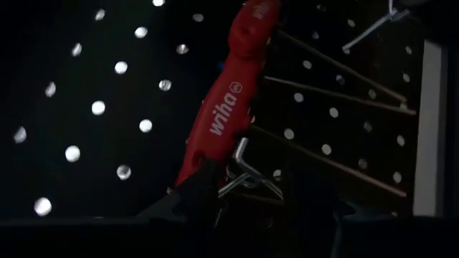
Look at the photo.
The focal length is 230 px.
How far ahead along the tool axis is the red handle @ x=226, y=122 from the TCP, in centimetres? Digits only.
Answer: 2.0
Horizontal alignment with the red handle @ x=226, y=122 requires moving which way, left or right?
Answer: left
